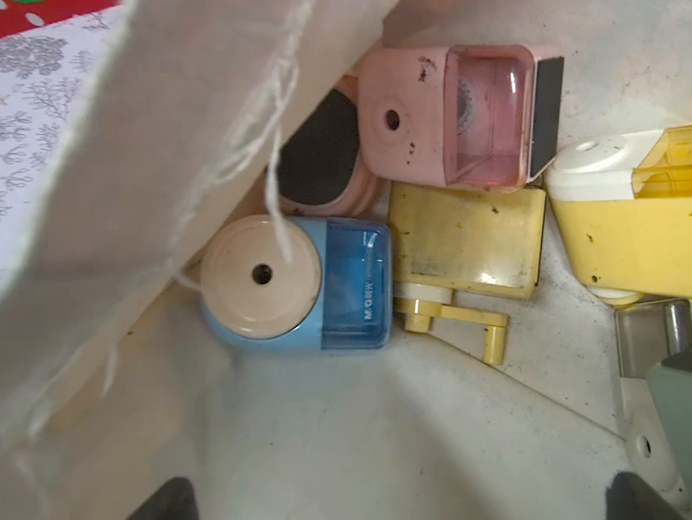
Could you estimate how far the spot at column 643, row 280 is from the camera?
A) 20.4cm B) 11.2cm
A) 20.4cm
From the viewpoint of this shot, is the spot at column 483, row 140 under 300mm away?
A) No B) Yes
B) Yes
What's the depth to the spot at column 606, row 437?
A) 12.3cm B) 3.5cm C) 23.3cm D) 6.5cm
C) 23.3cm
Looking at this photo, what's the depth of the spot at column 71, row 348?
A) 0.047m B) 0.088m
B) 0.088m
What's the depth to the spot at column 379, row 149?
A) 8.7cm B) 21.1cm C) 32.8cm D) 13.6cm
B) 21.1cm
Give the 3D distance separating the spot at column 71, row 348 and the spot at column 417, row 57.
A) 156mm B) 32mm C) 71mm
A) 156mm
